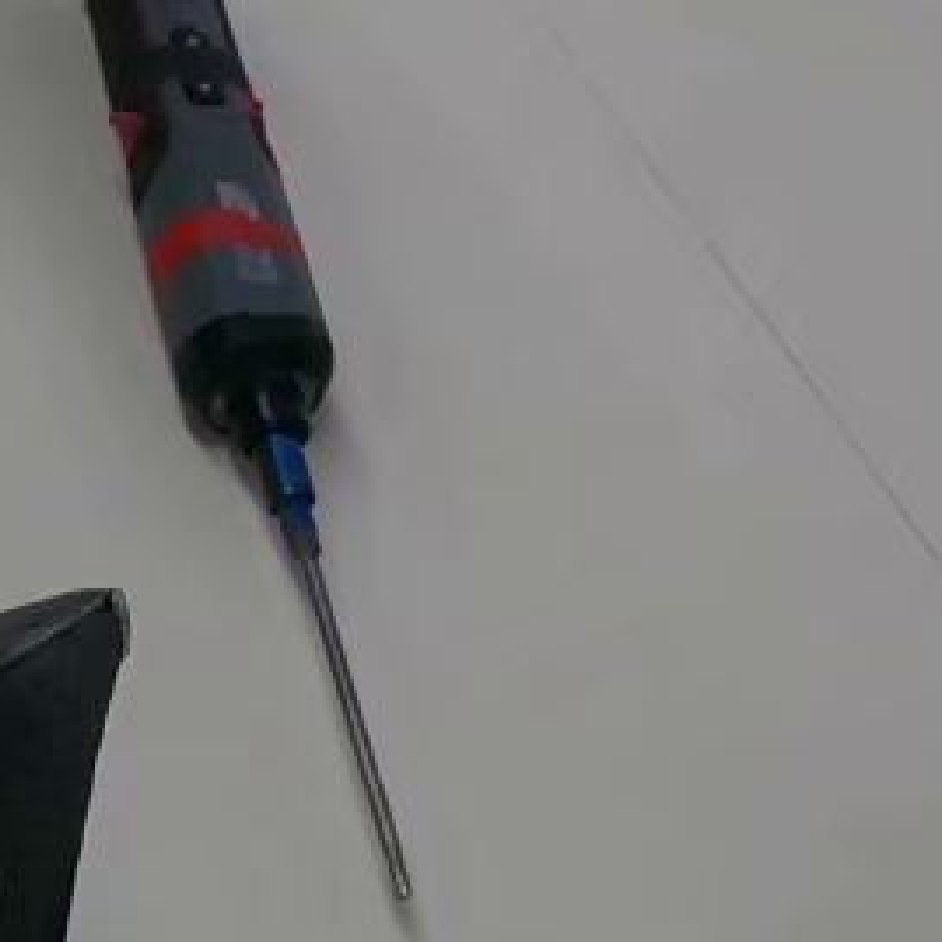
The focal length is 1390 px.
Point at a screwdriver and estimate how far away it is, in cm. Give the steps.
Pixel: (197, 152)
Edges: (187, 412), (330, 376)
Span in the image = √((330 - 187)² + (412 - 376)²) = 147 px
Actual span ≈ 3.0 cm
Distance = focal length × actual span / span in the image = 1390 × 3.0 / 147 = 28.4 cm
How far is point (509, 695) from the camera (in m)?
0.285
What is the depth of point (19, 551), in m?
0.269
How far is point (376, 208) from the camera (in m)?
0.354
